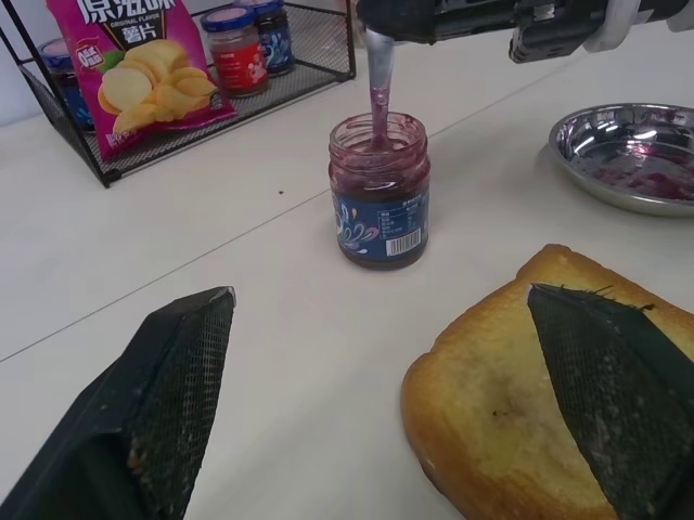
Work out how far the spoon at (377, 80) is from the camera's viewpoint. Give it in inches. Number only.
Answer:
8.8
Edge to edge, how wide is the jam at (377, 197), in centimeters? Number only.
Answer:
5.3
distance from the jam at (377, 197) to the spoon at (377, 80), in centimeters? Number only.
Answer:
6.1
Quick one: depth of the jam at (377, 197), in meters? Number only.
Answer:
0.228
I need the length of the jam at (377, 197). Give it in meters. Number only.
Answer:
0.075
